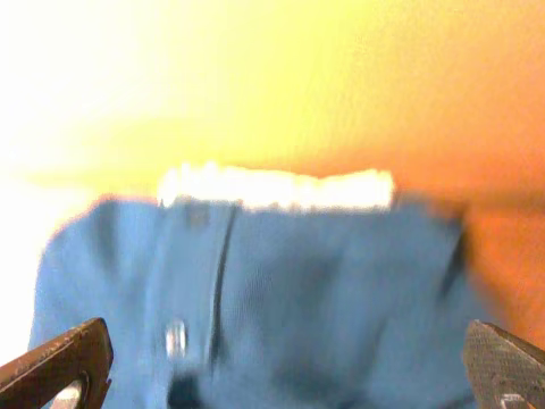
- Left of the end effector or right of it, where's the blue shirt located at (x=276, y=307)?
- Horizontally, the blue shirt located at (x=276, y=307) is offset from the gripper to the left.
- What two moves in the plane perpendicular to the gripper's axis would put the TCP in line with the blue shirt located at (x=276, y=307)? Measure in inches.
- The sideways and vertical offset from the gripper's axis to the blue shirt located at (x=276, y=307) is 0.4 inches left and 2.0 inches down.
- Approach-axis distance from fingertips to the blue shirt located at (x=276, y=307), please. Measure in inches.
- Measured along the approach axis, the fingertips are short of the blue shirt located at (x=276, y=307) by 2.8 inches.
